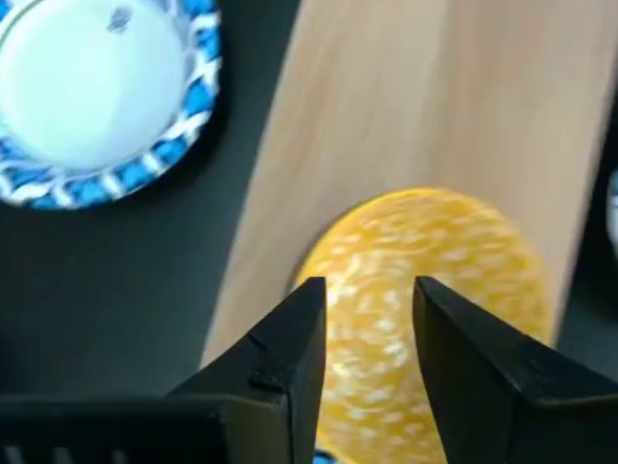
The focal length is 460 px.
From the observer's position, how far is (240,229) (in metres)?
0.271

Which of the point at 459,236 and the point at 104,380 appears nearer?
the point at 459,236

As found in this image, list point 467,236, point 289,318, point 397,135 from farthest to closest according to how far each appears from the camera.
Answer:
point 397,135, point 467,236, point 289,318

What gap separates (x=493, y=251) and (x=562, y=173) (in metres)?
0.103

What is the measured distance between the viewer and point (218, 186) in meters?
0.315

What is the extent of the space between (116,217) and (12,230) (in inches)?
2.72

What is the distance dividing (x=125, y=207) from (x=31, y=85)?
0.335 feet

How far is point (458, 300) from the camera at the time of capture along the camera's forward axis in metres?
0.088

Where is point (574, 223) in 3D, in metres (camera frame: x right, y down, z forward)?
(0.161, -0.005, 0.269)

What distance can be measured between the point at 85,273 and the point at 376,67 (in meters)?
0.230

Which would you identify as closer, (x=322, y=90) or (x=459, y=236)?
(x=459, y=236)

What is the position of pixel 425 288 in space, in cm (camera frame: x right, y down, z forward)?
(2.5, 1.2, 9.7)

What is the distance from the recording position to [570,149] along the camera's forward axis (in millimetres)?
270

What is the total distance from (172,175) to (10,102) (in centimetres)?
11.5

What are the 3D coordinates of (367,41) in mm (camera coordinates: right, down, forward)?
(36, -115, 274)

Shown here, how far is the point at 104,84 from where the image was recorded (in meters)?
0.315

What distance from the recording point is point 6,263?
315 millimetres

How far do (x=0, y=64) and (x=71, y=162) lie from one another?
83 mm

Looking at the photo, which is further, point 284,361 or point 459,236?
point 459,236

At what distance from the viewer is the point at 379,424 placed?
0.214 meters

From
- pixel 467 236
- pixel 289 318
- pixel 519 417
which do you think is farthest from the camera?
pixel 467 236

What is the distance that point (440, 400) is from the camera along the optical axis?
0.087 meters

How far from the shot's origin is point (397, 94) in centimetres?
27.2
